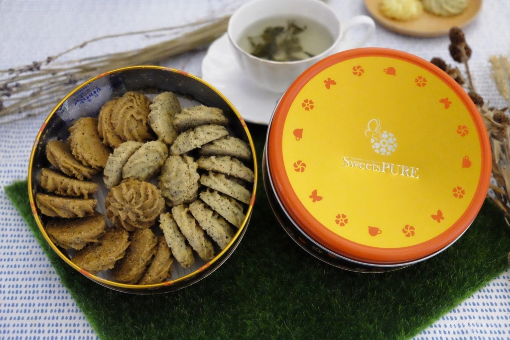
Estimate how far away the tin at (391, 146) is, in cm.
46.4
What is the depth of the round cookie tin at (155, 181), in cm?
52.9
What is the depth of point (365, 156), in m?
0.439
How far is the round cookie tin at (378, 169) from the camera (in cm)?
44.6
